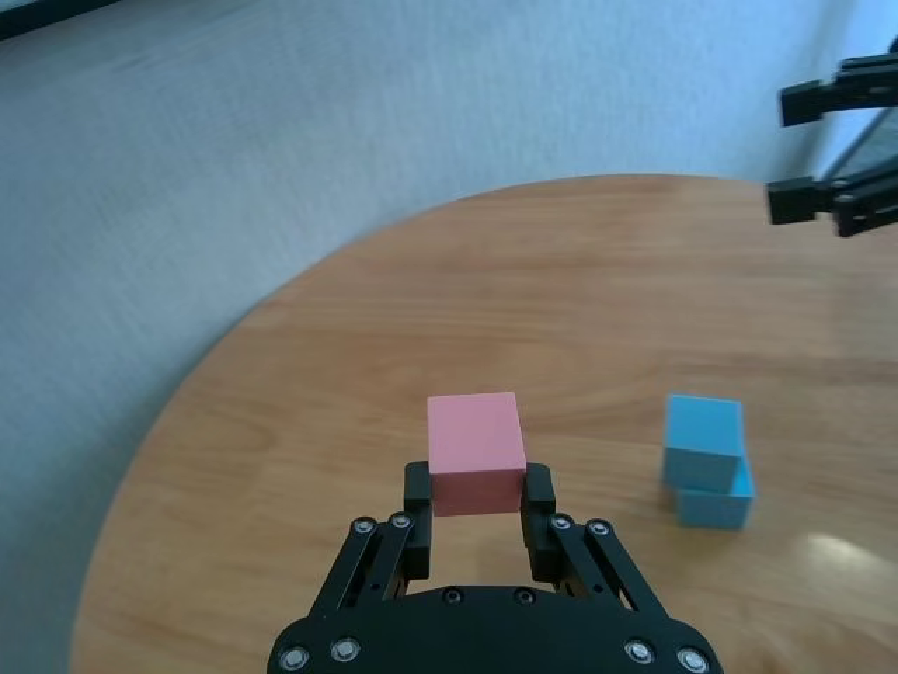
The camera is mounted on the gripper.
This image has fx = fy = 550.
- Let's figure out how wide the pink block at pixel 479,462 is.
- 0.029 m
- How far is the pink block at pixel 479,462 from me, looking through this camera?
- 0.170 m
